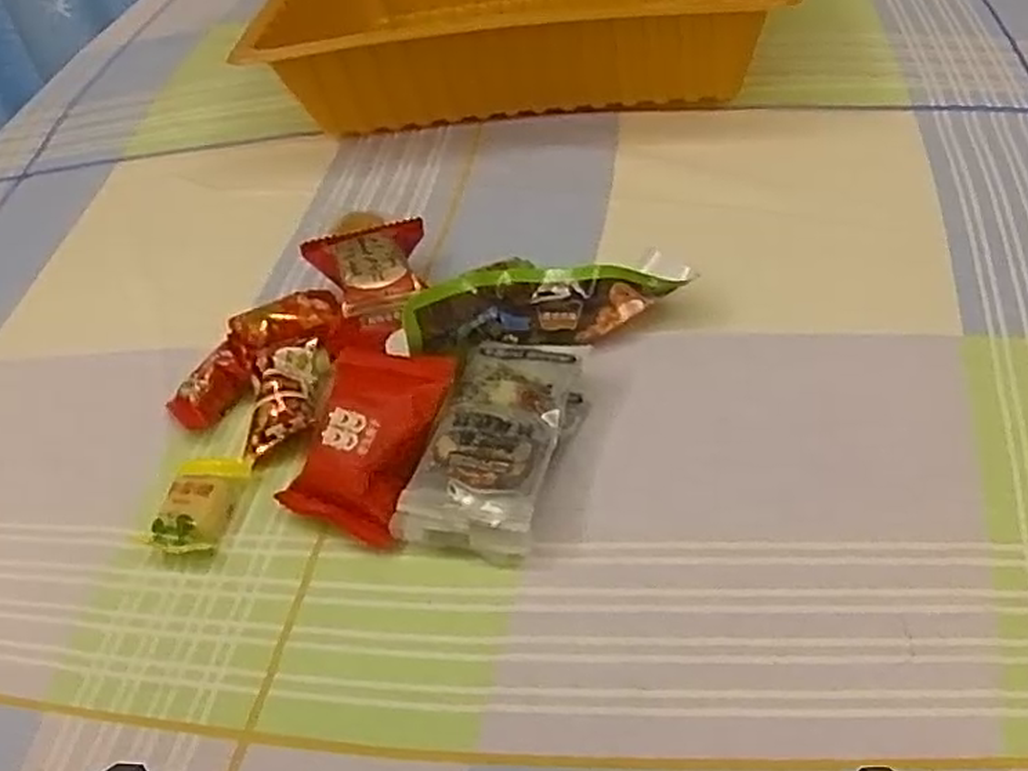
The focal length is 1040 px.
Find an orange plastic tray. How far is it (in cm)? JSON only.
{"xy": [652, 4], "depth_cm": 42.0}
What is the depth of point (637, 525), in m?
0.33
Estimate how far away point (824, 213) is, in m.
0.41
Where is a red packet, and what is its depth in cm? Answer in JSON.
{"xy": [383, 404], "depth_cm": 34.3}
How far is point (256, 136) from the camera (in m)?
0.54
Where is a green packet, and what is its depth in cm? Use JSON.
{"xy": [514, 304], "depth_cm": 36.4}
